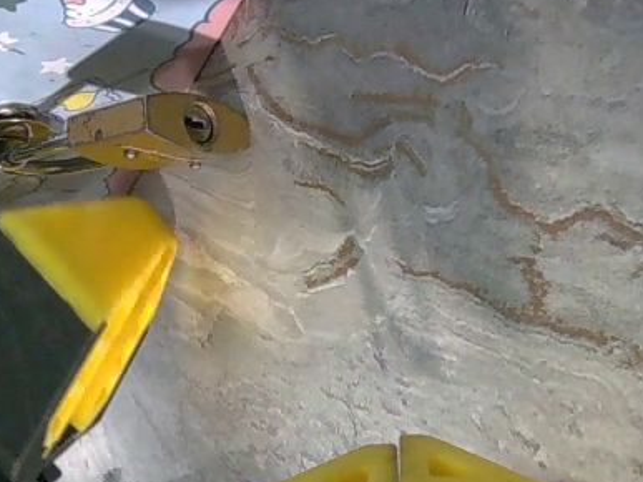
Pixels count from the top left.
From the padlock at (155, 125) to the spot at pixel (409, 168) it is 55 mm.
The estimated depth of the padlock at (155, 125) from the camera is 134 mm.
Taking depth into account, the spot at pixel (618, 72) and the spot at pixel (575, 93) are 7 mm apart.
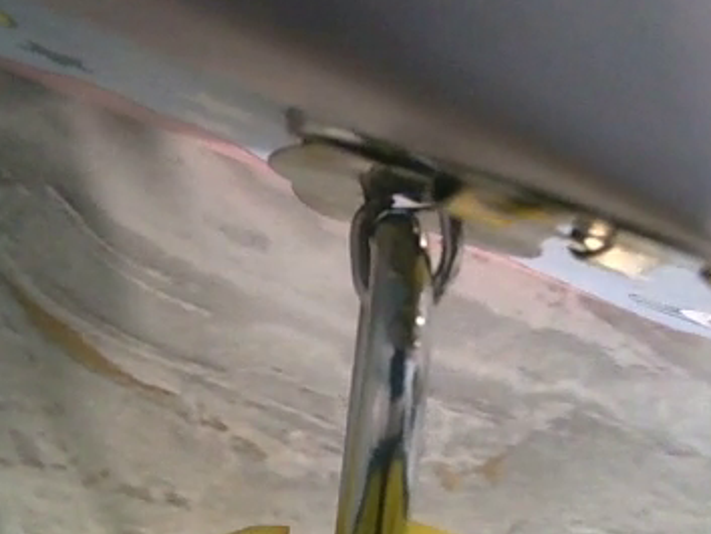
From the spot at pixel (39, 319) to the spot at pixel (79, 242) it is 10 mm.
The estimated depth of the spot at pixel (184, 186) from the camera is 94 mm.
Taking depth into account, the spot at pixel (192, 329) and the spot at pixel (216, 144) are 23 mm apart.
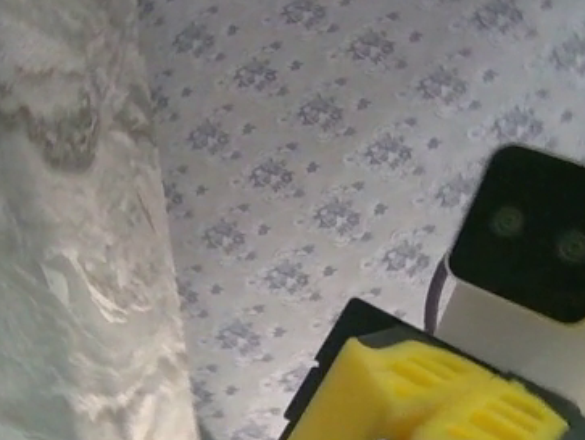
From the spot at pixel (400, 215) to the spot at pixel (87, 331) it is 373 mm.
The estimated depth of the spot at pixel (213, 286) from the camera is 716 mm.
Taking depth into account, the spot at pixel (392, 200) and the spot at pixel (74, 323) are 385 mm apart.
